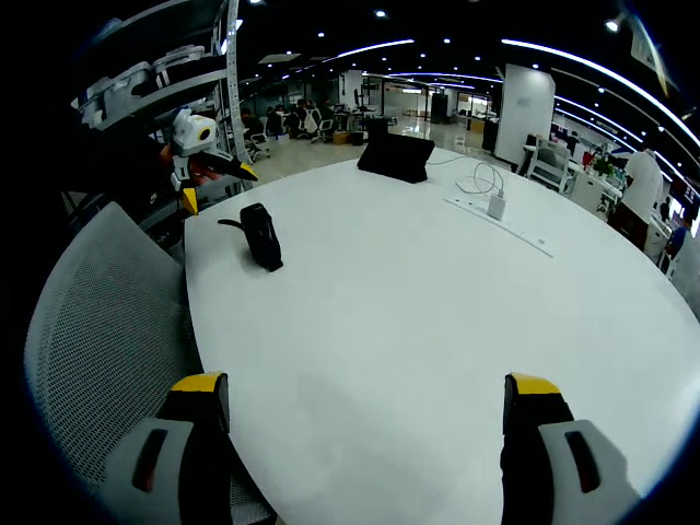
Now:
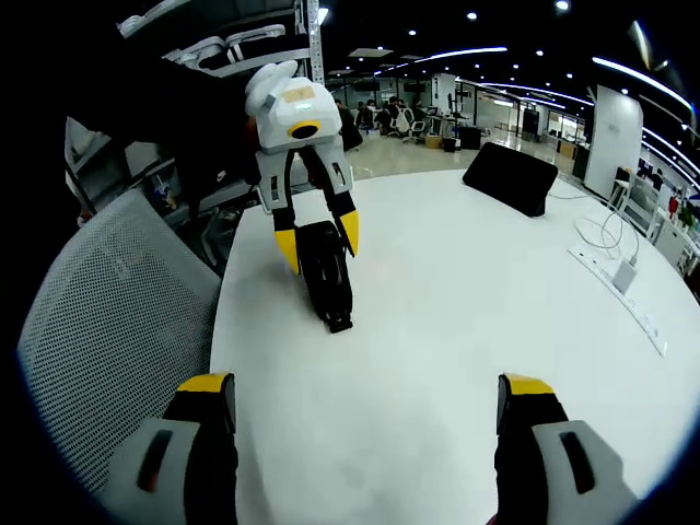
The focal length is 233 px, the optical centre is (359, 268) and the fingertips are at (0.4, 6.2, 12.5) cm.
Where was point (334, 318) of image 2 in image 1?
[271, 262]
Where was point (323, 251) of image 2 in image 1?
[257, 219]
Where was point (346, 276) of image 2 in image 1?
[273, 235]
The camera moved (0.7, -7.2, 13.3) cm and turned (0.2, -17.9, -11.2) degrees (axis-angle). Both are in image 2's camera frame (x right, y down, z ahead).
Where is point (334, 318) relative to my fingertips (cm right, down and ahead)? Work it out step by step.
Match in image 1: (271, 262)
Lens distortion: small
Without the rotation = (271, 262) rotated by (-0.2, 17.9, 11.2) degrees = (350, 254)
Disparity in y = 254 - 318 = -64 px
Pixels from centre = 254 - 268 = -14 px
Depth = (focal length × move down - pixels from centre × move ahead) / disparity = (233 × (-7.2) - (-14) × 13.3) / (-64) = (-1677.6 - (-186.2)) / (-64) = -1491.4 / (-64) = 23.3 cm
Right of the camera ≈ -2.6 cm
Down from the camera ≈ 5.2 cm
Offset = (right, down, depth) - fingertips = (-2.6, 5.2, 23.3) - (0.4, 6.2, 12.5) = (-3.0, -1.0, 10.8) cm
Is that point where the fingertips would close? no
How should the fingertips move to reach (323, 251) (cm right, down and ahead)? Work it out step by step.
Match in image 1: (257, 219)
Lens distortion: too large to triangulate
Estimated depth ≈ 21.2 cm
Right of the camera = (x - centre x) × depth / focal length = (323 - 359) × 21.2 / 233 = -3.3 cm
Down from the camera = (y - centre y) × depth / focal length = (251 - 268) × 21.2 / 233 = -1.5 cm
Offset = (right, down, depth) - fingertips = (-3.3, -1.5, 21.2) - (0.4, 6.2, 12.5) = (-3.7, -7.7, 8.7) cm
Is that point where the fingertips would close? no
